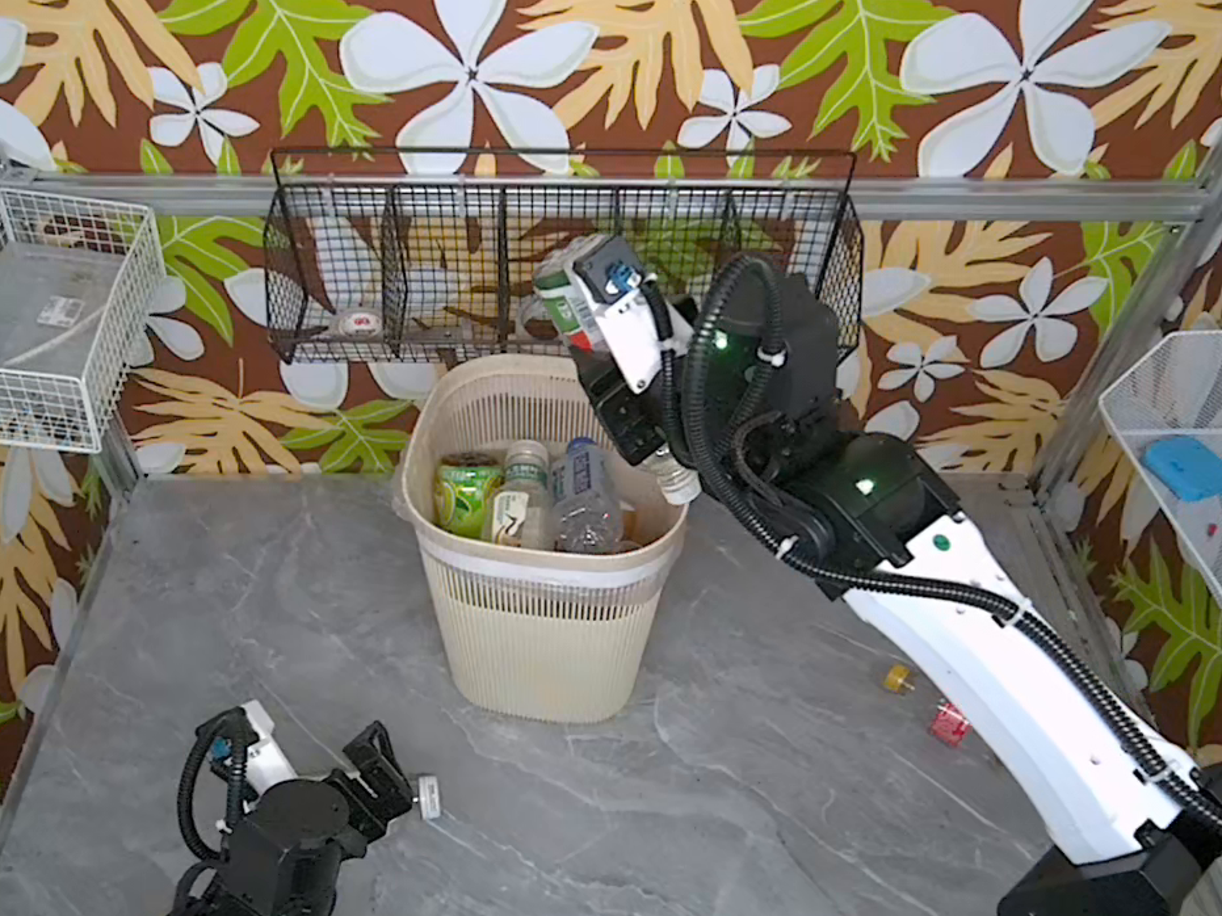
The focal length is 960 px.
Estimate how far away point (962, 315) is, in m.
1.07
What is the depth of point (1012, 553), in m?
1.17
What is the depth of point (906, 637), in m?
0.51
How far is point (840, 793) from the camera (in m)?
0.96
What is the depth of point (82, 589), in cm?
116.5
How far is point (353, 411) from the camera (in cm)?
118.8
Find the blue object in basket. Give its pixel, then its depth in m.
(1184, 465), 0.874 m
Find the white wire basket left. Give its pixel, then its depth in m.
(17, 314), 0.870 m
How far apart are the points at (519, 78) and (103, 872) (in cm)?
83.1
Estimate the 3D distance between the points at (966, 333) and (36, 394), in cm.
95.7
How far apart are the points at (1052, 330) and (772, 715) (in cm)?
54.7
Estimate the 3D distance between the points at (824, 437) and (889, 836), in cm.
54.6
